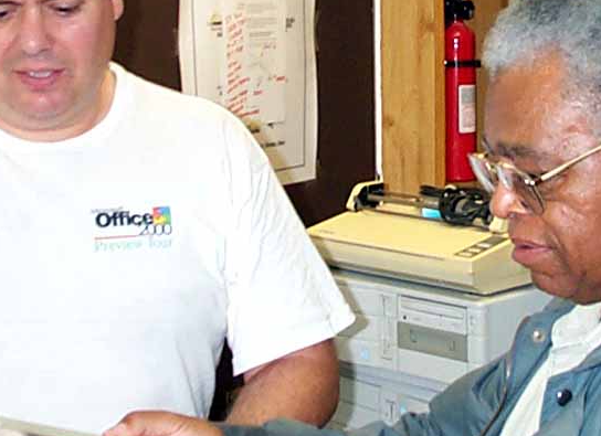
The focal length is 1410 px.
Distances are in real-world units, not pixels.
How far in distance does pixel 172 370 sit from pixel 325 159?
1.35 metres

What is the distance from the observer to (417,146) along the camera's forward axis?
3.11 m

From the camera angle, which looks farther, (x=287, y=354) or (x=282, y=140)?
(x=282, y=140)

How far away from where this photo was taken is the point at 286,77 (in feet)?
9.74

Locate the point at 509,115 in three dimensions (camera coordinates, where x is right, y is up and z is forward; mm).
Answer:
(205, 101, 1382)

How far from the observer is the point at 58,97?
1747mm

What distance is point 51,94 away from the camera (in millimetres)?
1746

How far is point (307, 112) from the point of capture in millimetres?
3032

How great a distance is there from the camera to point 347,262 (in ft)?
8.49

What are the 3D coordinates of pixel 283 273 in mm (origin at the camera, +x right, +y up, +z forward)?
(-23, -74, 1873)

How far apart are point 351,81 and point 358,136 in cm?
12

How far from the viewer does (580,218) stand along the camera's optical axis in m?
1.38

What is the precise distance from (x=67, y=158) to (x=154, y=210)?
0.13m

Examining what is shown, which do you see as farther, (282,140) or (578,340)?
(282,140)

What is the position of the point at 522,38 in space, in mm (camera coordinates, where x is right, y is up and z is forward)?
(216, 176, 1376)

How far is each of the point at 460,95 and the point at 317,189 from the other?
39 cm

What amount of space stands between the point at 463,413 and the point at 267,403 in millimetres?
273

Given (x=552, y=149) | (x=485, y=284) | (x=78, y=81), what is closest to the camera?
(x=552, y=149)

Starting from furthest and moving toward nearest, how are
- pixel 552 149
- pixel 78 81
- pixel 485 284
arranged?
pixel 485 284, pixel 78 81, pixel 552 149

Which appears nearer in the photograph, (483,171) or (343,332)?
(483,171)

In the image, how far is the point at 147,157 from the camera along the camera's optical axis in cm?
182

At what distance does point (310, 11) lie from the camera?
300cm

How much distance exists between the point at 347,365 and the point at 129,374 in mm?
890
